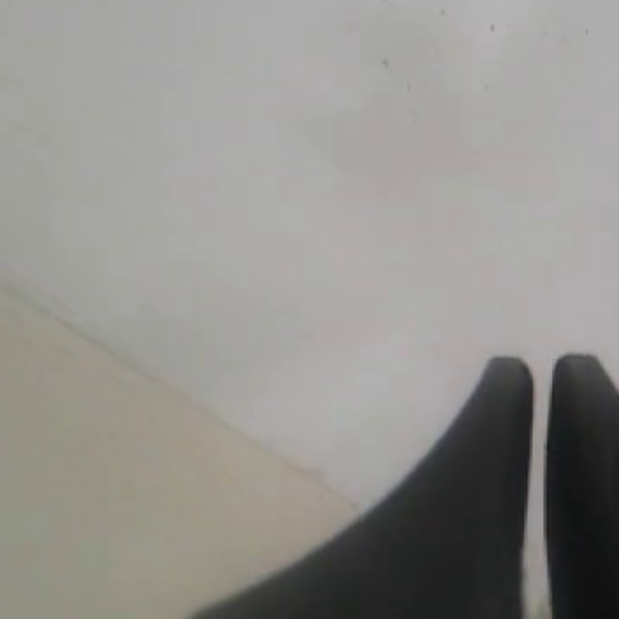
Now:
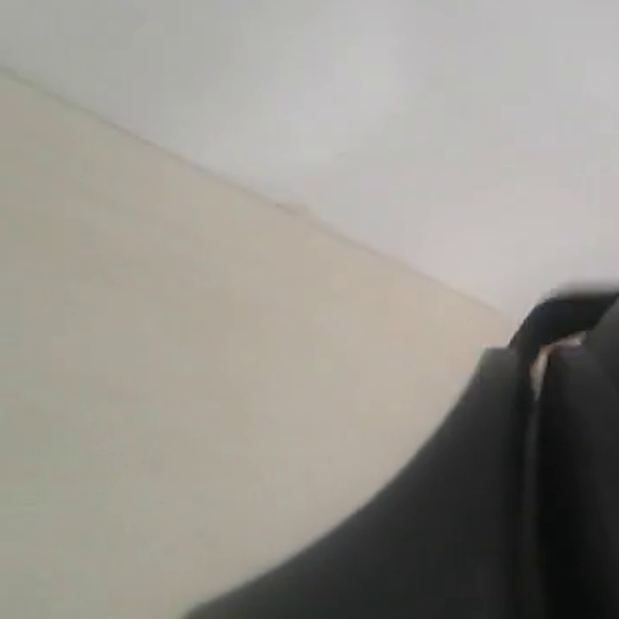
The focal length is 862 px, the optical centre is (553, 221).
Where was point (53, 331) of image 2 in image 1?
[154, 562]
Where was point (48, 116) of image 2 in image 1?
[160, 401]
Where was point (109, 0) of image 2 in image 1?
[227, 306]
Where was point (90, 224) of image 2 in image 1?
[184, 484]
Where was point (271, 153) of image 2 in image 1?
[327, 430]
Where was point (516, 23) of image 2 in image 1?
[522, 312]
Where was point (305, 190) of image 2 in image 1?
[350, 464]
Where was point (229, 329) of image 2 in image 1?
hidden
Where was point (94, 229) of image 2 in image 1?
[186, 488]
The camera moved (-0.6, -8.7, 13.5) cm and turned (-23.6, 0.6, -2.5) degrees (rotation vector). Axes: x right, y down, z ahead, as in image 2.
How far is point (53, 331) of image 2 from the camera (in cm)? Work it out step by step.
Same point in image 1: (154, 562)
Lens distortion: too large to triangulate
Estimated depth: about 43.3 cm
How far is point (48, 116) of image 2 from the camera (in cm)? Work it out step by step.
Same point in image 1: (160, 401)
Lens distortion: too large to triangulate
Estimated depth: about 50.3 cm
